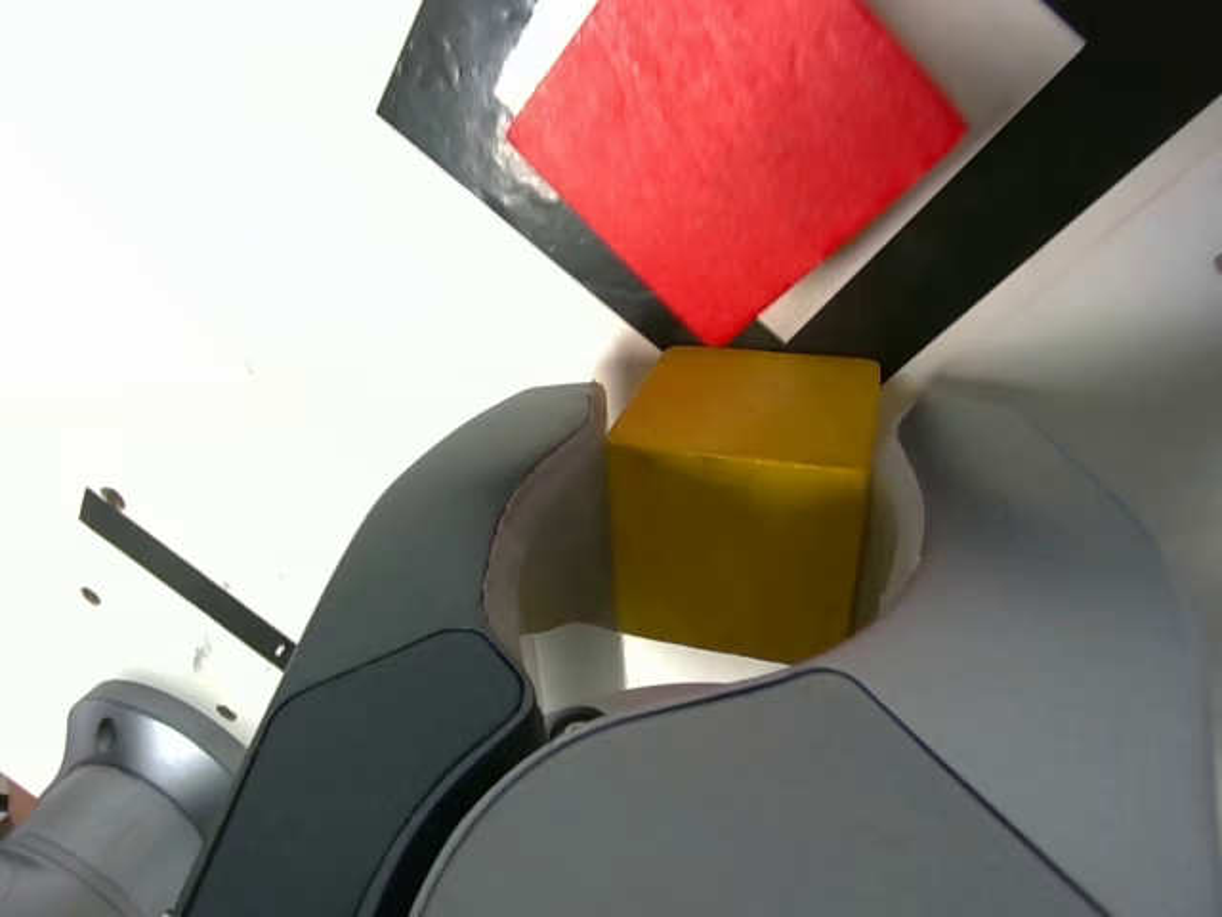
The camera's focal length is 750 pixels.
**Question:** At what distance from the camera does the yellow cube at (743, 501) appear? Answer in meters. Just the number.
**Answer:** 0.108

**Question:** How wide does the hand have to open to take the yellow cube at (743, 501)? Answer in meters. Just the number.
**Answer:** 0.037

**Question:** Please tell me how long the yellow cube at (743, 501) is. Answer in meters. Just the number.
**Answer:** 0.054

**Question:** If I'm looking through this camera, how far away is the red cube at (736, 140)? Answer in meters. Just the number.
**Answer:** 0.087

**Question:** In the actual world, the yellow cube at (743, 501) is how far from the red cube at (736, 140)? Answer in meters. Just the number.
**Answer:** 0.048

